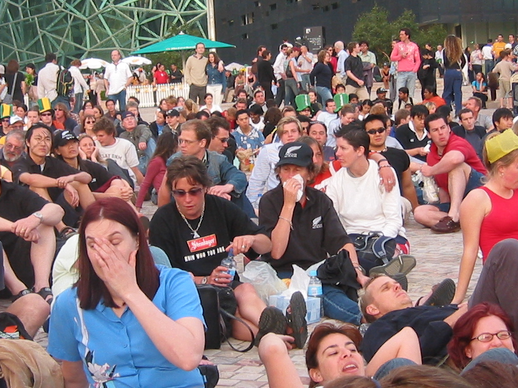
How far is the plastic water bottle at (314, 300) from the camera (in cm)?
710.5
